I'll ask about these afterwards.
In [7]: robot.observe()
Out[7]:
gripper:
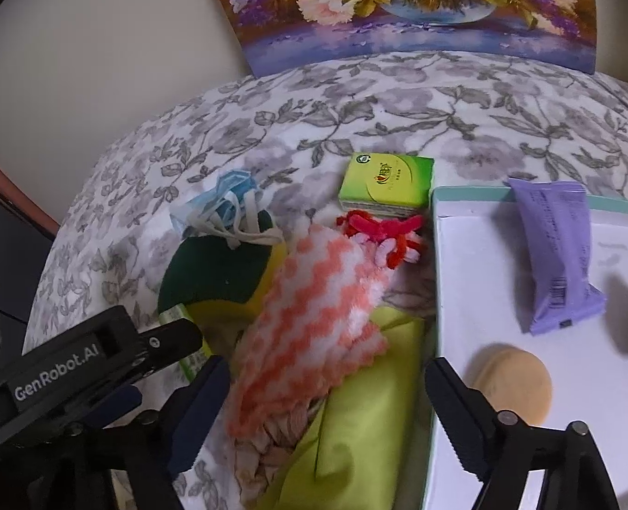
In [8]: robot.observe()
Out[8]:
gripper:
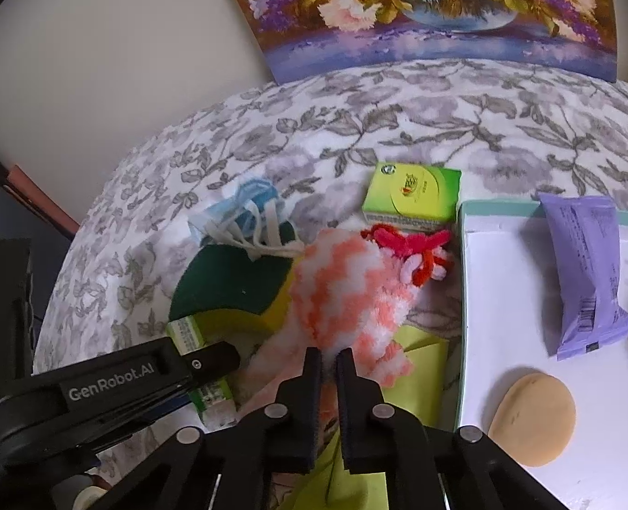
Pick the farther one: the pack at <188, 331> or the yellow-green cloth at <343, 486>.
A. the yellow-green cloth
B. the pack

B.

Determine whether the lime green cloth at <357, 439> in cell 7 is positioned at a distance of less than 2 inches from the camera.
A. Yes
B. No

B.

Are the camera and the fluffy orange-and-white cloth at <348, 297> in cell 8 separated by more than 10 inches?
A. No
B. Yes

A.

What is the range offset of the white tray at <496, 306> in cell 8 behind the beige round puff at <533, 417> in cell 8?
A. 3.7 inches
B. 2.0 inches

B.

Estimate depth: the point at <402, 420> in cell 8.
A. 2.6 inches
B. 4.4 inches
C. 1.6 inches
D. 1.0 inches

A.

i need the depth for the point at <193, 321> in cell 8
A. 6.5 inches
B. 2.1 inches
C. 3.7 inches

A.

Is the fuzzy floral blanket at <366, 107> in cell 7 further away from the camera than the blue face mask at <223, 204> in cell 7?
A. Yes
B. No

A.

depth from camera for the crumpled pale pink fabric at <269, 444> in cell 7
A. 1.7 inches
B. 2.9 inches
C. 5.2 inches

C.

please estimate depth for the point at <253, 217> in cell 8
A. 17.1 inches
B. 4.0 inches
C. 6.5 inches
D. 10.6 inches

C.

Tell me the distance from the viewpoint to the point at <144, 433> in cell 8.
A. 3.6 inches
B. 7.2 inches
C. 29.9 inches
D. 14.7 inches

B.

